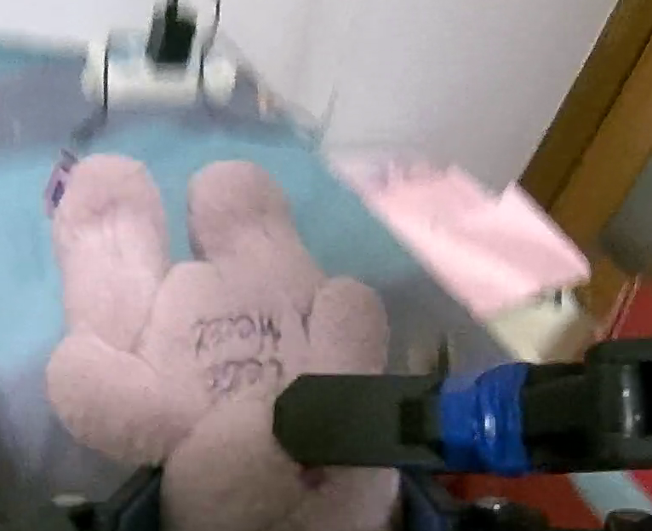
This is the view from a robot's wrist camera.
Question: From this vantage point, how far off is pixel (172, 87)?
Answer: 67.7 cm

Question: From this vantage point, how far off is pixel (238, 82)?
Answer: 78.7 cm

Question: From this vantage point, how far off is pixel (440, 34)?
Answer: 104.3 cm

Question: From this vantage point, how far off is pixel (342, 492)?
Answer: 12.0 cm

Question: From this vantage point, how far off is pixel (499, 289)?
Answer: 74.6 cm

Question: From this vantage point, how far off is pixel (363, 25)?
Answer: 92.9 cm

